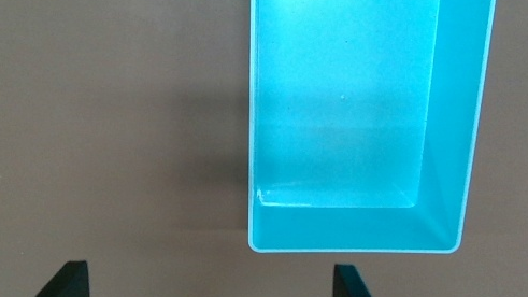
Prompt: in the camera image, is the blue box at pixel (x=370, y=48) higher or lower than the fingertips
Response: Higher

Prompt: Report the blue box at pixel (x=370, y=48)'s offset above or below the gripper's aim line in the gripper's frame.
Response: Up: 11.0 cm

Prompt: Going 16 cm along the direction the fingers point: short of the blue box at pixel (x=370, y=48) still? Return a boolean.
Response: True

